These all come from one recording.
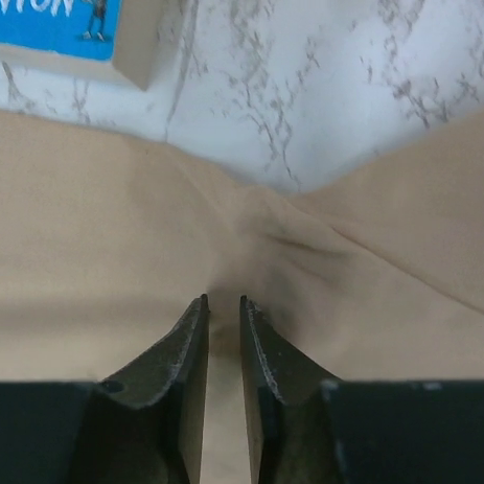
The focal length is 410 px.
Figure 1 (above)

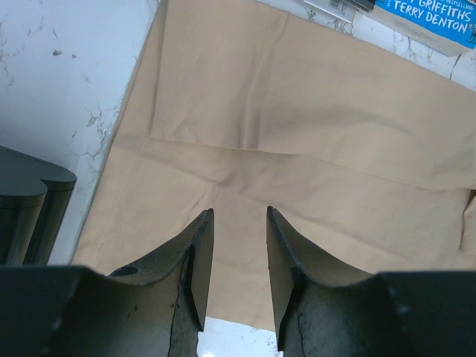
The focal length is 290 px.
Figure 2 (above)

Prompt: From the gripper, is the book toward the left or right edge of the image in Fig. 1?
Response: left

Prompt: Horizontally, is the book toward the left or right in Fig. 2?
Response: right

